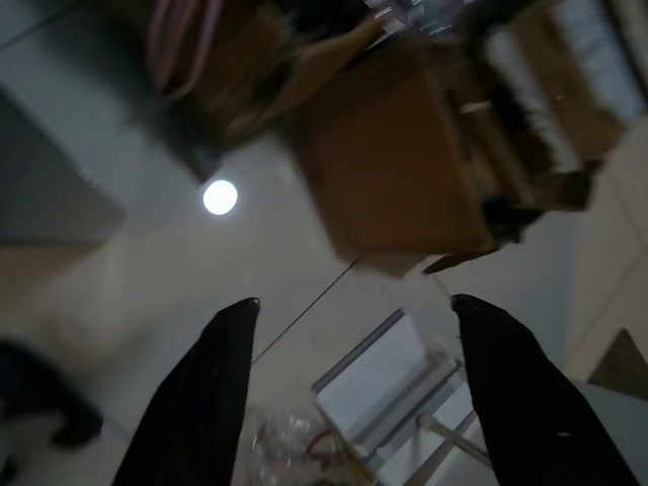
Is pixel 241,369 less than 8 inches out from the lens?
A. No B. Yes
B
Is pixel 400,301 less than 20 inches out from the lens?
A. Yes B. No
B
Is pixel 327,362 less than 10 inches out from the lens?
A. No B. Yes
A
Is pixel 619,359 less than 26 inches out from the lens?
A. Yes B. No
B
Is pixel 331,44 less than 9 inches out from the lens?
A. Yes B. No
B
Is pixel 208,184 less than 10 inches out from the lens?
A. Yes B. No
B
